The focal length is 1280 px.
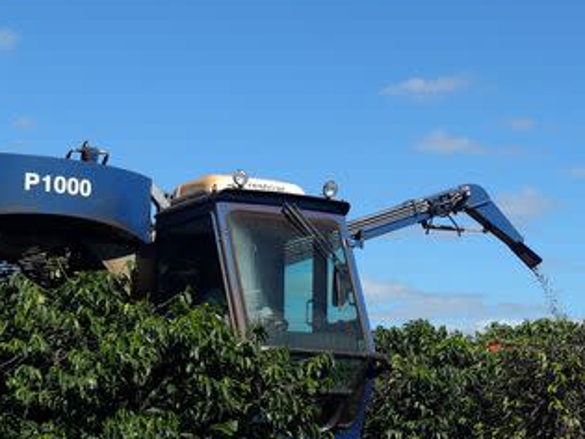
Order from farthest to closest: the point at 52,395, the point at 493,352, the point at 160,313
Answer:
the point at 493,352, the point at 160,313, the point at 52,395

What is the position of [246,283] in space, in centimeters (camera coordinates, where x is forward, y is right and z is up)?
(1049, -37, -52)

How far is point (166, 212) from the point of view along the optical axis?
11.4 metres

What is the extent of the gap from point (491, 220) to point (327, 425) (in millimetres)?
5659

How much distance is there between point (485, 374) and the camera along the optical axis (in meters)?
12.2

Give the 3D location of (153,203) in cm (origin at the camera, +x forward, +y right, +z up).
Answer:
(1168, -124, 14)

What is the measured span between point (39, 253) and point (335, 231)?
97.3 inches

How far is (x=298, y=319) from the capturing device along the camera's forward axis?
10640 mm

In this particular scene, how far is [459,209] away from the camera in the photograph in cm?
1543

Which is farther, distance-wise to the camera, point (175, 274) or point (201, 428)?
point (175, 274)

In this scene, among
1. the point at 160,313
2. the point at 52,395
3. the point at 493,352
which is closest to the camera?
the point at 52,395

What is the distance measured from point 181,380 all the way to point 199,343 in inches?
14.9

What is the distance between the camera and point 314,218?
1103 centimetres

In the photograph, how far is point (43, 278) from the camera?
10.8m

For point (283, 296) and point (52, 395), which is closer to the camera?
point (52, 395)

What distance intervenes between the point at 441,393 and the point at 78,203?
4.03 meters

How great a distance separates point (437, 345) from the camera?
42.9ft

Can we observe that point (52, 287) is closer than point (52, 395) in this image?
No

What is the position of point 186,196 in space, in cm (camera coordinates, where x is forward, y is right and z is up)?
(1136, -92, 20)

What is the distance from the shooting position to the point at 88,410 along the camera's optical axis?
29.3ft

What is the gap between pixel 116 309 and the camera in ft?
31.1

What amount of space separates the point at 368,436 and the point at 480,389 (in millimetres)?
1324

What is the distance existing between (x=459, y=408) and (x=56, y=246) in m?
4.06
